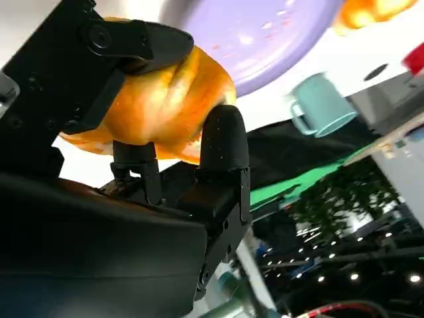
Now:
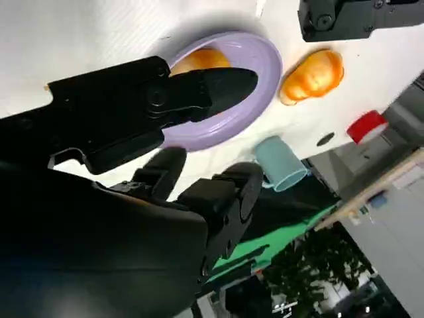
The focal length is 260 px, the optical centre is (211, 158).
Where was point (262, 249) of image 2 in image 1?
[292, 188]
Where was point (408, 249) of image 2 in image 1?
out of view
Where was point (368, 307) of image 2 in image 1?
[388, 232]
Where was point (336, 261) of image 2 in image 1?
[362, 192]
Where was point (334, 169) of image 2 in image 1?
[372, 101]
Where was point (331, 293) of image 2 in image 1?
[354, 222]
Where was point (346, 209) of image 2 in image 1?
[381, 143]
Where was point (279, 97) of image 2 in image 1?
[334, 26]
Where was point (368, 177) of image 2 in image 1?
[411, 108]
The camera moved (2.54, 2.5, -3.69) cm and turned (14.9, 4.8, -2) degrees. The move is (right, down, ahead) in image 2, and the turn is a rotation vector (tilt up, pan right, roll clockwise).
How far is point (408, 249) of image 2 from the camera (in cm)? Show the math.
Match in image 1: out of view, so can't triangulate
Depth ≈ 139.7 cm
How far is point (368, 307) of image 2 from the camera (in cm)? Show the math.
Match in image 1: (388, 232)
Lens distortion: small
With the camera's turn undone = (388, 232) rotated by (-14.9, -4.8, 2) degrees = (372, 313)
Parallax in y = 313 − 307 = 6 px, too small to triangulate
Depth ≈ 197.2 cm
